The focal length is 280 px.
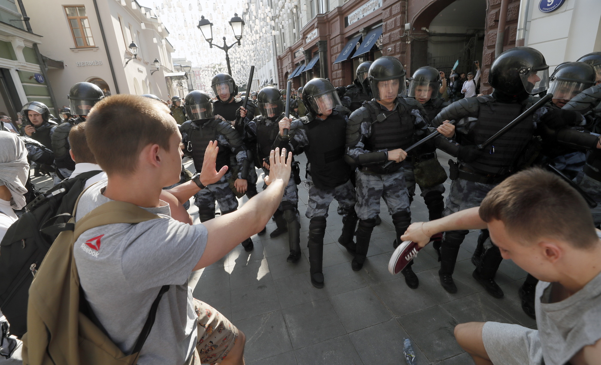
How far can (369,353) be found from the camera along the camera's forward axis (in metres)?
2.12

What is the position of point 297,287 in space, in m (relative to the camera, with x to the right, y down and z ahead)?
(-0.03, 1.10, 2.96)

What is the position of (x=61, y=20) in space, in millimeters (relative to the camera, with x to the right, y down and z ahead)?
(-12814, -8654, 15047)

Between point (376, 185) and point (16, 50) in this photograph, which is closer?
point (376, 185)

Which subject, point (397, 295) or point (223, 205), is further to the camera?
point (223, 205)

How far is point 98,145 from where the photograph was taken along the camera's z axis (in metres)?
0.99

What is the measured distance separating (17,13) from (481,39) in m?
19.2

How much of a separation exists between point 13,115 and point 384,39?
49.8 feet

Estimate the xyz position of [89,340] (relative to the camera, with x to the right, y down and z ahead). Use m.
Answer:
(-0.70, 0.52, 0.93)

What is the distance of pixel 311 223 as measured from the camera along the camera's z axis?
3119mm

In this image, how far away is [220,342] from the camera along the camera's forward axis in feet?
5.34

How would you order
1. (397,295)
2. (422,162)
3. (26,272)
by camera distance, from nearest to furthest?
(26,272)
(397,295)
(422,162)

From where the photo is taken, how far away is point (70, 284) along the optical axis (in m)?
0.90

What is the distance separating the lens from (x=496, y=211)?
1084 mm

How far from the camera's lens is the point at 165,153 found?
3.59 feet

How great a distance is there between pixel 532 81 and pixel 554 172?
0.88 m

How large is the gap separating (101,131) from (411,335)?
8.06 ft

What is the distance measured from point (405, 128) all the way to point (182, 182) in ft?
10.4

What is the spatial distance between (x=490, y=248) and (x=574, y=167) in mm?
1375

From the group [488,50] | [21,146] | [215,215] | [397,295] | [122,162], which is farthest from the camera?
[488,50]

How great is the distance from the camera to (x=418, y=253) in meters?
3.34

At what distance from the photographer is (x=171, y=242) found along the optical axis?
37.1 inches

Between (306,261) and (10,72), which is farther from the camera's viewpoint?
(10,72)
